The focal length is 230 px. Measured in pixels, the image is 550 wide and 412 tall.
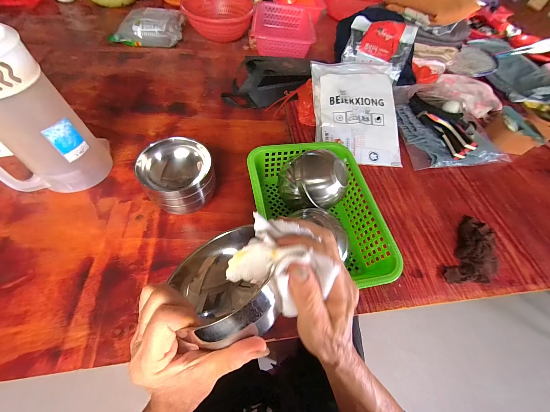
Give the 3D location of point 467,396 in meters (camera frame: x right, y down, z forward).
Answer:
(0.673, 0.668, 0.814)

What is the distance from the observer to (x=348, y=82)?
2.114 ft

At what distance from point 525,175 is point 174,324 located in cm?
92.2

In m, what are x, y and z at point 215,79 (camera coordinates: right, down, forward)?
(-0.187, -0.400, 0.734)

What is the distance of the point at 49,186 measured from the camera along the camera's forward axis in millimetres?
469

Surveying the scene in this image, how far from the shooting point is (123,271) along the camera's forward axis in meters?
0.401

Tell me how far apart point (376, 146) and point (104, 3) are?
4.071 feet

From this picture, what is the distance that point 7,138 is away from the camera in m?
0.380

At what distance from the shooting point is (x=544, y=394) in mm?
1002

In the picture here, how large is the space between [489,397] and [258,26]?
1.619 meters

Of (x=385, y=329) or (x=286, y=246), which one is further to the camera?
(x=385, y=329)

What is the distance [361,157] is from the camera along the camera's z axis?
588mm

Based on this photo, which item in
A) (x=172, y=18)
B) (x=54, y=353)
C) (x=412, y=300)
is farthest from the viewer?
(x=172, y=18)

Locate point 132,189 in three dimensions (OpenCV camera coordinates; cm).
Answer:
(-30.2, -3.6, 49.4)

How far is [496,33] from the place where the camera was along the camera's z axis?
43.90 inches

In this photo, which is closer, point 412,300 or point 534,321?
point 412,300

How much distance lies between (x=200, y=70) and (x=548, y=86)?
119.9cm

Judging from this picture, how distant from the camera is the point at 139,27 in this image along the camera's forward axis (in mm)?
775

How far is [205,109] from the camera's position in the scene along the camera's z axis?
0.653 meters

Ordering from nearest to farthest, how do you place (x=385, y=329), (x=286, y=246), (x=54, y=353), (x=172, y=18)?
(x=286, y=246)
(x=54, y=353)
(x=172, y=18)
(x=385, y=329)

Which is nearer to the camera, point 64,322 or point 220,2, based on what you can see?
point 64,322

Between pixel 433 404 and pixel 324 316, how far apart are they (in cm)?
104.8

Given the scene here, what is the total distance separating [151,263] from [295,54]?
0.795m
